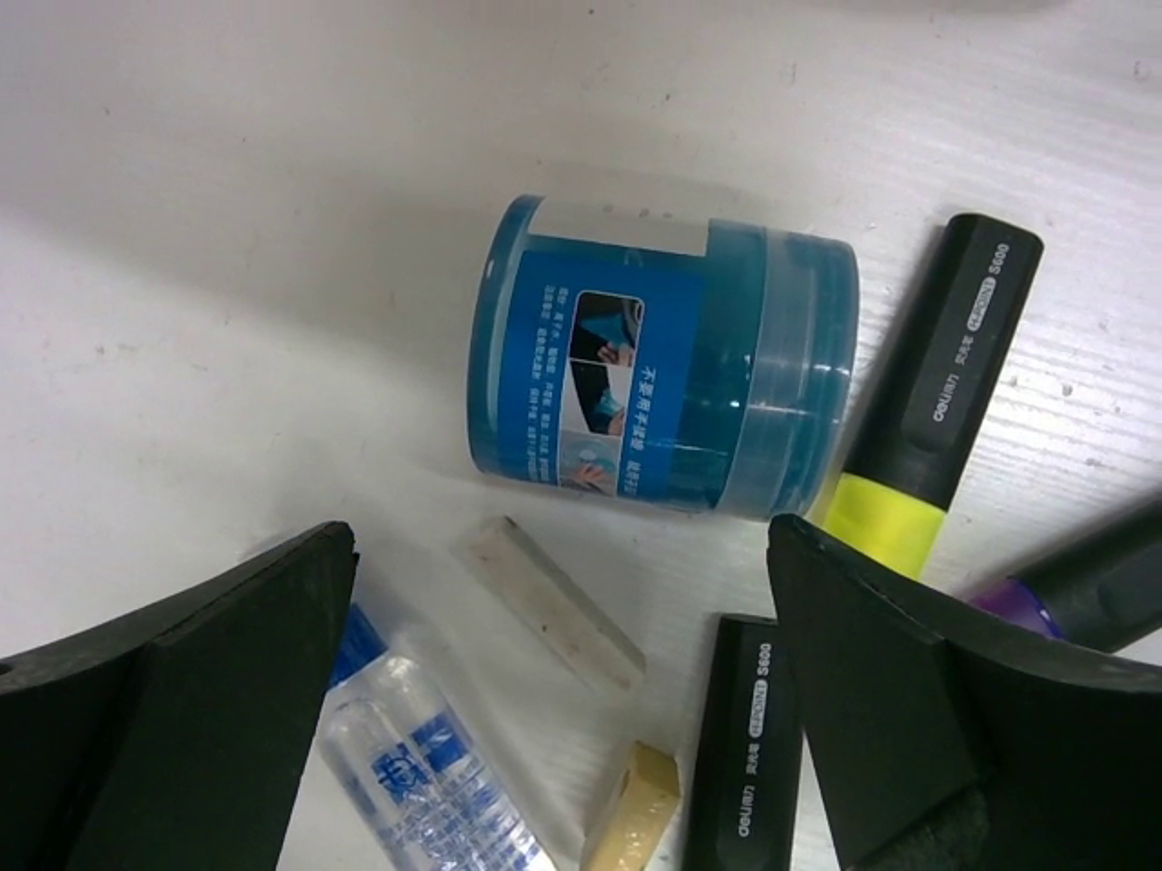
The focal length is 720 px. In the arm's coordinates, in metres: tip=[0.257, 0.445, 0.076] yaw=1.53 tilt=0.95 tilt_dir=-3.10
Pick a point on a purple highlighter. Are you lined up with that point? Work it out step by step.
Purple highlighter: pixel (1092, 594)
Spot straight below the gripper: (584, 522)
Error right in the image ≈ 0.124 m
Error up in the image ≈ -0.017 m
Image right, in the arm's axes = (cos(yaw), sin(yaw)) = (cos(1.53), sin(1.53)) = (0.041, 0.999)
Image up, in the arm's axes = (-sin(yaw), cos(yaw)) = (-0.999, 0.041)
Move = error right × image right + error up × image up = 0.124 × (0.041, 0.999) + (-0.017) × (-0.999, 0.041) = (0.022, 0.123) m
Target = tip + move = (0.257, 0.445) + (0.022, 0.123) = (0.279, 0.568) m
Length of the move = √(0.022² + 0.123²) = 0.125 m
Lined up (within 0.02 m)? 0.125 ≥ 0.02, so no
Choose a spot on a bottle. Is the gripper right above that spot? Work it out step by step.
Bottle: pixel (402, 753)
Spot straight below the gripper: (584, 522)
Error right in the image ≈ -0.046 m
Error up in the image ≈ -0.059 m
Image right, in the arm's axes = (cos(yaw), sin(yaw)) = (cos(1.53), sin(1.53)) = (0.041, 0.999)
Image up, in the arm's axes = (-sin(yaw), cos(yaw)) = (-0.999, 0.041)
Move = error right × image right + error up × image up = -0.046 × (0.041, 0.999) + (-0.059) × (-0.999, 0.041) = (0.057, -0.048) m
Target = tip + move = (0.257, 0.445) + (0.057, -0.048) = (0.314, 0.397) m
Length of the move = √(0.057² + (-0.048)²) = 0.075 m
Lined up (within 0.02 m)? 0.075 ≥ 0.02, so no
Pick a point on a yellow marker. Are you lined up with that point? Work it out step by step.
Yellow marker: pixel (930, 403)
Spot straight below the gripper: (584, 522)
Error right in the image ≈ 0.087 m
Error up in the image ≈ 0.029 m
Image right, in the arm's axes = (cos(yaw), sin(yaw)) = (cos(1.53), sin(1.53)) = (0.041, 0.999)
Image up, in the arm's axes = (-sin(yaw), cos(yaw)) = (-0.999, 0.041)
Move = error right × image right + error up × image up = 0.087 × (0.041, 0.999) + 0.029 × (-0.999, 0.041) = (-0.025, 0.088) m
Target = tip + move = (0.257, 0.445) + (-0.025, 0.088) = (0.232, 0.533) m
Length of the move = √((-0.025)² + 0.088²) = 0.091 m
Lined up (within 0.02 m)? 0.091 ≥ 0.02, so no
